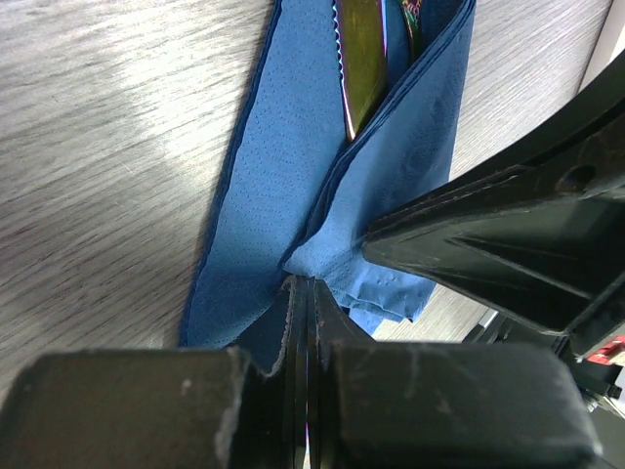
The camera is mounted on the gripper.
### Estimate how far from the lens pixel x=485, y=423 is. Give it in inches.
Around 1.2 in.

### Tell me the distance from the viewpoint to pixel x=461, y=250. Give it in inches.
Maybe 5.4 in.

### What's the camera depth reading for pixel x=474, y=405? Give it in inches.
It's roughly 1.2 in from the lens.

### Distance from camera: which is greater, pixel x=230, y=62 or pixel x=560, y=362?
Pixel x=230, y=62 is further.

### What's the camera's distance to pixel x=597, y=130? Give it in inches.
That's 4.4 in.

